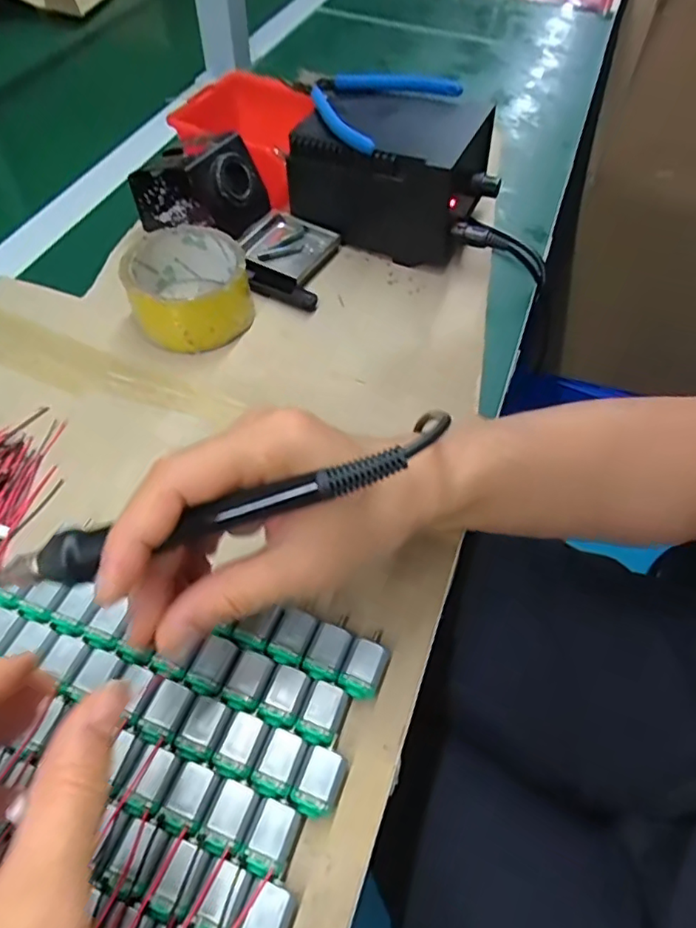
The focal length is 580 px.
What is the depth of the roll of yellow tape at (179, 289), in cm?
42.4
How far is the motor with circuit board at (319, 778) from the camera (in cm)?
26.2
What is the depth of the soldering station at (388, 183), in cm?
48.3
